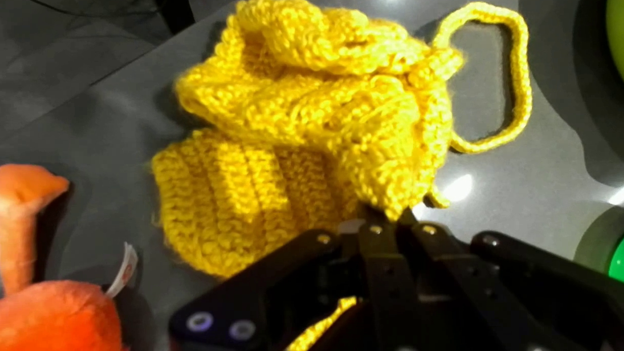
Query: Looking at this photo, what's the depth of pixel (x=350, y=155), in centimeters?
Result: I'd estimate 15.0 cm.
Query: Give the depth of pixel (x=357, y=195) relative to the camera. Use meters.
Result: Close to 0.146 m.
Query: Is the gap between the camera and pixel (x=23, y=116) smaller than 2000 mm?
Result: Yes.
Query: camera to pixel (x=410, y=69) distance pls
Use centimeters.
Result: I'd estimate 17.2 cm.
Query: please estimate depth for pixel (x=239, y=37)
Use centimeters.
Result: 19.3 cm, roughly.
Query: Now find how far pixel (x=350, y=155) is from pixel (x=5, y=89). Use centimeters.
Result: 127.5 cm
